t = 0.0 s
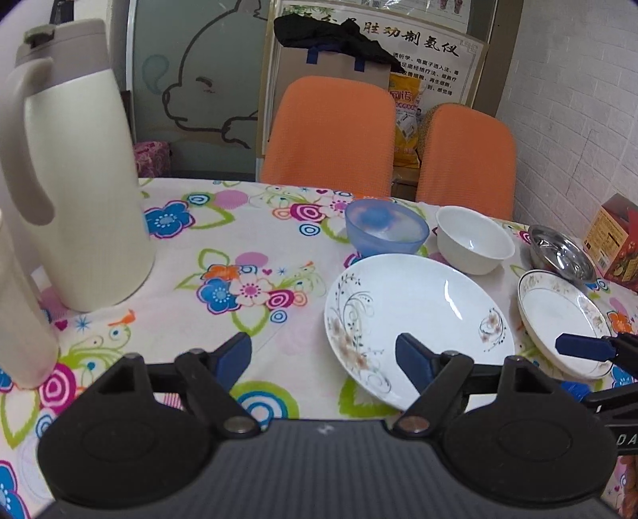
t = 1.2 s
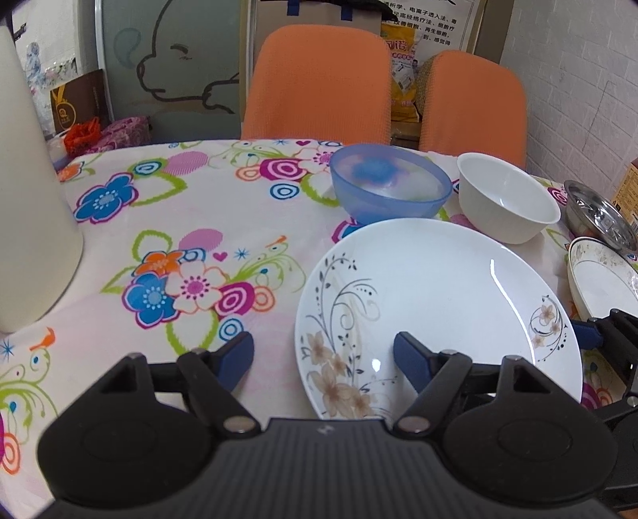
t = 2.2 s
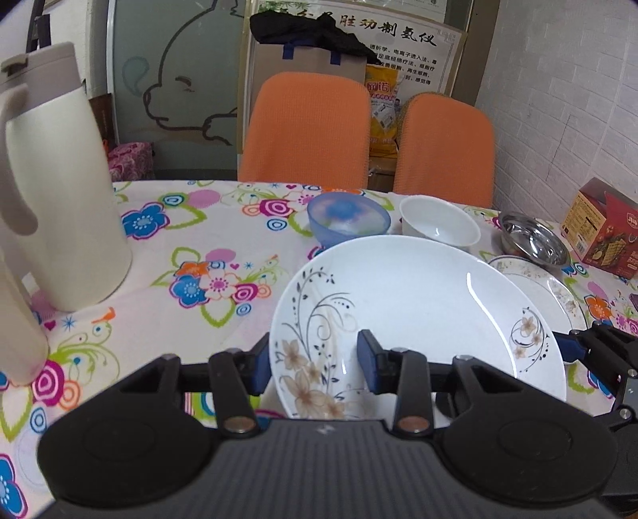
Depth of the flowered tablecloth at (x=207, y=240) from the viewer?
350 mm

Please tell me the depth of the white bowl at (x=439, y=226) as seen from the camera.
419 mm

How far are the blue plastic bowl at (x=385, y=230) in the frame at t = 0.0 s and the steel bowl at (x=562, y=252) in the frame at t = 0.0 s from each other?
331 mm

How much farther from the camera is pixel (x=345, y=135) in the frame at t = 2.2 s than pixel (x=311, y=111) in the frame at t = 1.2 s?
119 mm

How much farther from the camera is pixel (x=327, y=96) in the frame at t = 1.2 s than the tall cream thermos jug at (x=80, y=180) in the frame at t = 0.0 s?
507 mm

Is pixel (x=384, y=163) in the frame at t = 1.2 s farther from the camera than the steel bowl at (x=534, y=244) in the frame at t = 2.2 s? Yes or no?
no

